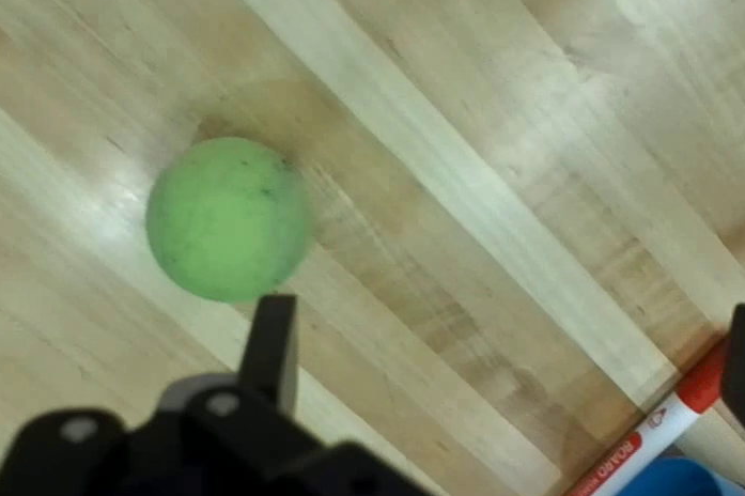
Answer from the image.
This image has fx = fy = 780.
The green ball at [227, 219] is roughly 6.1 centimeters across.
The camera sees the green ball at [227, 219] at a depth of 28.2 centimeters.
